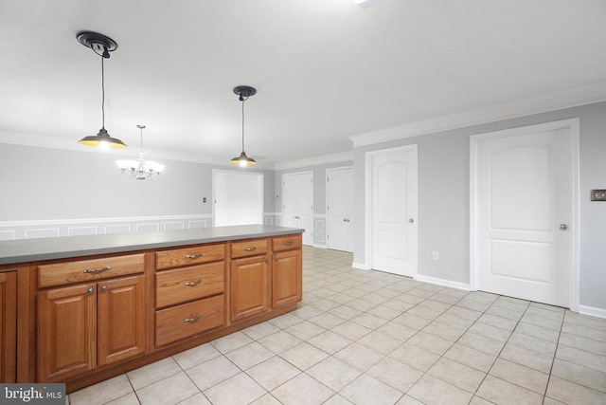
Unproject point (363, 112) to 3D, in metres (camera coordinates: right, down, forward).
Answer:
(0.80, -1.20, 3.58)

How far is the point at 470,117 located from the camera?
355 centimetres

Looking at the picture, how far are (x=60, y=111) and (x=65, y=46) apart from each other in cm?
194

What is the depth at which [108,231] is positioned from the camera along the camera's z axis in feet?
17.6

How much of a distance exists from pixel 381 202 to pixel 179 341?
3573 millimetres

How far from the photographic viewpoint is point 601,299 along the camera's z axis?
9.11ft

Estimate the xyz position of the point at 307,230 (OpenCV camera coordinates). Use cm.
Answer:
(12, 76, 748)

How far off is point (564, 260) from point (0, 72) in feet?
19.5

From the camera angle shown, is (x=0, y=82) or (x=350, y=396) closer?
(x=350, y=396)

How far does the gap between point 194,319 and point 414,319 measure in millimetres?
2109

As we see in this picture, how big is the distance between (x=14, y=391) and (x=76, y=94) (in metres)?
2.75

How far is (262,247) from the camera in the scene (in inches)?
104

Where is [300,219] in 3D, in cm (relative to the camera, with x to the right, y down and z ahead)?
(-7, 48, 761)

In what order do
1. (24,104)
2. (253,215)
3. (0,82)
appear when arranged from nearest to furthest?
(0,82), (24,104), (253,215)

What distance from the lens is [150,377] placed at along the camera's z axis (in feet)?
5.99

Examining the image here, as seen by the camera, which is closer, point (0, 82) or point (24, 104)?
point (0, 82)

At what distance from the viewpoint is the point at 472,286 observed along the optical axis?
359 cm

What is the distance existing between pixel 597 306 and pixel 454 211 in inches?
65.0

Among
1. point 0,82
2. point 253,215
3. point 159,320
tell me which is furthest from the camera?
point 253,215

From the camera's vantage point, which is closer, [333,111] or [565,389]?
[565,389]

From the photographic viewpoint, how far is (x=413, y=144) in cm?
415

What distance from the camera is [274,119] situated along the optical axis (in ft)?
12.8

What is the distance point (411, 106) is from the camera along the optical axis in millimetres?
3357
